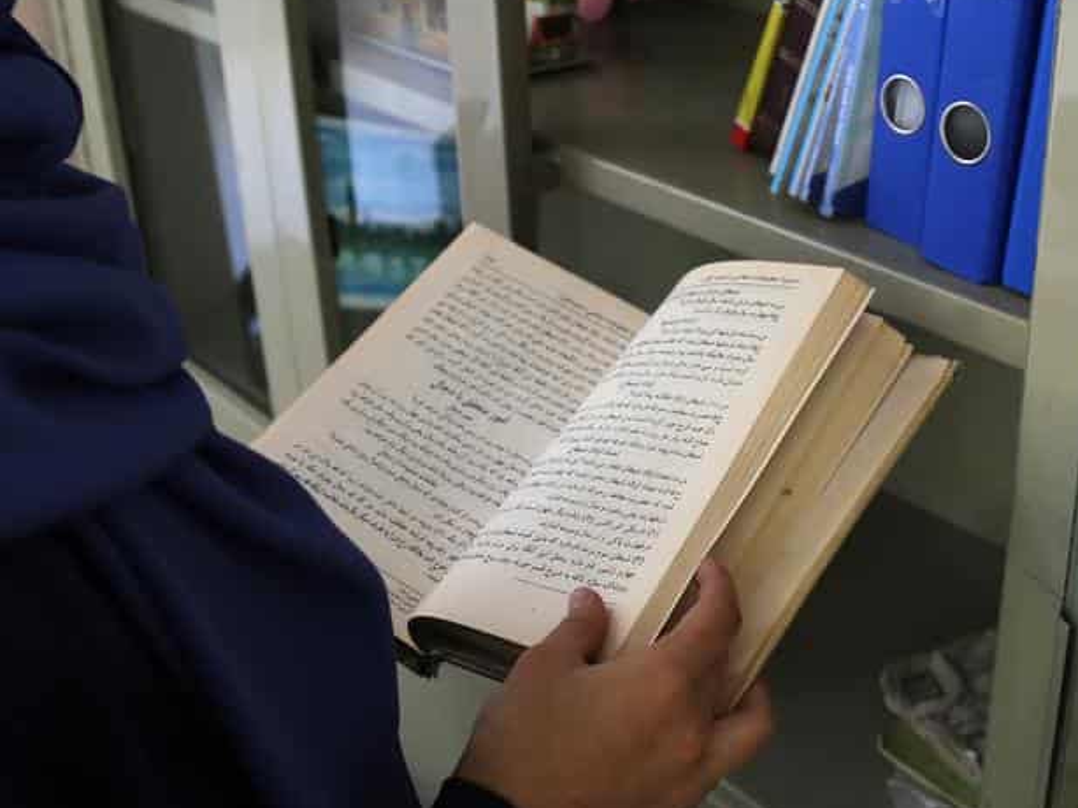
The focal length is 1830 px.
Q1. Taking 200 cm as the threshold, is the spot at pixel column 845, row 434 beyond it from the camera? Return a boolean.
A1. false

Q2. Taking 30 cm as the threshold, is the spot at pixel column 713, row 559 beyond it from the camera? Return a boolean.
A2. true

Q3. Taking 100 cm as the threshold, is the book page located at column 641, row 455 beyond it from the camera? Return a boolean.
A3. false

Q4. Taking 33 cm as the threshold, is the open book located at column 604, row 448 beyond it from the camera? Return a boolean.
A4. true

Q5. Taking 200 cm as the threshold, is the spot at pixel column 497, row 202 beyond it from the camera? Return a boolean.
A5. false

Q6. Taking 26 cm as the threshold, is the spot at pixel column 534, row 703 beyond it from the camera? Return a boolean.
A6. true

